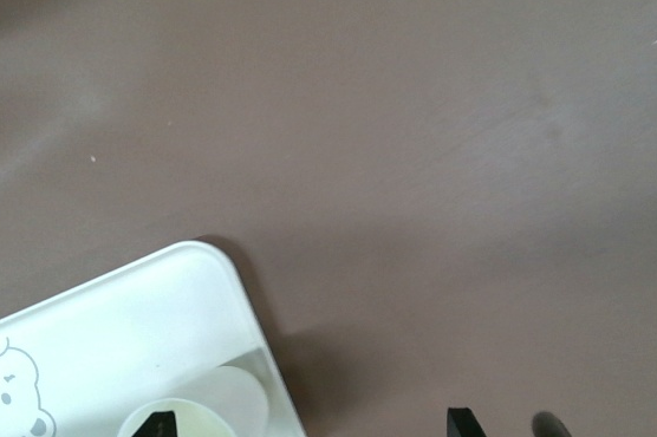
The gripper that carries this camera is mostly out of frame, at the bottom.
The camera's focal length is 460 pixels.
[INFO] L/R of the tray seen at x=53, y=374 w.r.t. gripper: left
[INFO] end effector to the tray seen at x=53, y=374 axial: 17.7 centimetres
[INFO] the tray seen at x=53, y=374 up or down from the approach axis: down
